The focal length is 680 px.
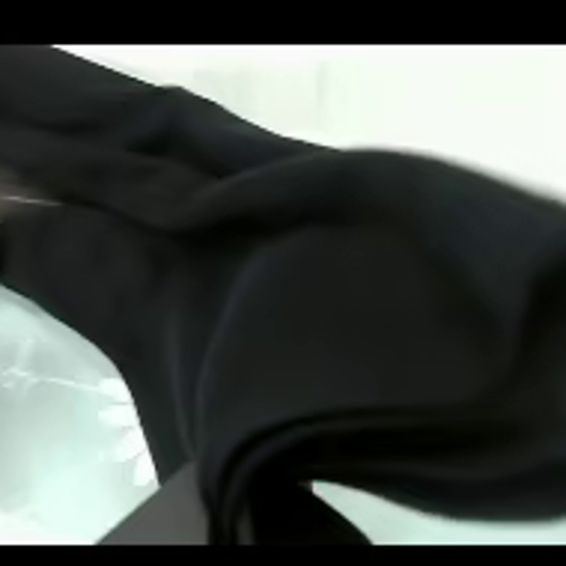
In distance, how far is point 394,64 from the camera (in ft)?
1.24

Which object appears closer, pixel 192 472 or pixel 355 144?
pixel 192 472

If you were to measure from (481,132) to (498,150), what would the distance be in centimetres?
1.3

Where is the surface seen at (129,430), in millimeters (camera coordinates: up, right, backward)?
(-101, -105, -457)

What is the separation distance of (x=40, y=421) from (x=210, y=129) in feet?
0.82

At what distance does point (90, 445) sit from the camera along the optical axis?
472 mm

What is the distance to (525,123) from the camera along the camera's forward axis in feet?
1.15

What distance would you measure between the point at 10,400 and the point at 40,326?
0.07 meters

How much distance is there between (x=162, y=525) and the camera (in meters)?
0.13

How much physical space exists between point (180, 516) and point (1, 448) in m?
0.43

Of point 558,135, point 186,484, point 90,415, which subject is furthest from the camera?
point 90,415

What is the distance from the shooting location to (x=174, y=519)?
137 millimetres

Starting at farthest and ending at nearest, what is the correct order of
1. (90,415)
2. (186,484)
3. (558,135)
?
(90,415) → (558,135) → (186,484)

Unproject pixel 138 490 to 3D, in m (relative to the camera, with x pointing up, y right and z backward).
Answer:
(-0.143, -0.099, -0.456)

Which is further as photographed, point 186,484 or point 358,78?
point 358,78

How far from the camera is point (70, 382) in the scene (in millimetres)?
479

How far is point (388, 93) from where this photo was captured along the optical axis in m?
0.38

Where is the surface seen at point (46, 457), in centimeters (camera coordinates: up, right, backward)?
(-13.0, -17.7, -49.1)

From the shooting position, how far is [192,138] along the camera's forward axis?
41.6cm

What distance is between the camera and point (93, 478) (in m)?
0.47

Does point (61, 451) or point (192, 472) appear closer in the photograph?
point (192, 472)

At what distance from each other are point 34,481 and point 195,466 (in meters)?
0.38

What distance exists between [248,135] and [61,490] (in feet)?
0.95
